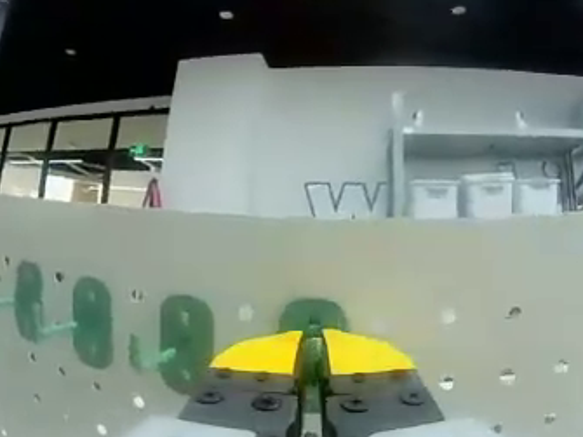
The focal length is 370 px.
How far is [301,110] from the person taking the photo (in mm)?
2773

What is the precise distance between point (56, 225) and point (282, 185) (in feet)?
8.443

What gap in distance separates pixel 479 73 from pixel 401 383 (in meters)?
3.095

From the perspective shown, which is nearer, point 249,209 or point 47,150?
point 249,209

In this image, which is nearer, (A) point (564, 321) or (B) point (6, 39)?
(A) point (564, 321)

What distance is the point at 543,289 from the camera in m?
0.118

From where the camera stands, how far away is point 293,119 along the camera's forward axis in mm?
2774

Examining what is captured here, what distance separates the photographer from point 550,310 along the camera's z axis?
0.383 feet

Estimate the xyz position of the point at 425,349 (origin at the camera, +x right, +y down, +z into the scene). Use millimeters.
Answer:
(49, 50, 126)

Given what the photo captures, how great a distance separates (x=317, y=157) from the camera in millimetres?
2708

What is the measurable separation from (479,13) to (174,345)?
8.866ft

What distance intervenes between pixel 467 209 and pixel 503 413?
6.528 ft

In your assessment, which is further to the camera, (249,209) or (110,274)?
(249,209)

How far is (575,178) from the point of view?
2.292 m

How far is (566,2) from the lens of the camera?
167.6 centimetres

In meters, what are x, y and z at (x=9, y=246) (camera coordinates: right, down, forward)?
(-0.164, 0.024, 0.169)

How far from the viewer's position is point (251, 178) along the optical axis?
2677 mm
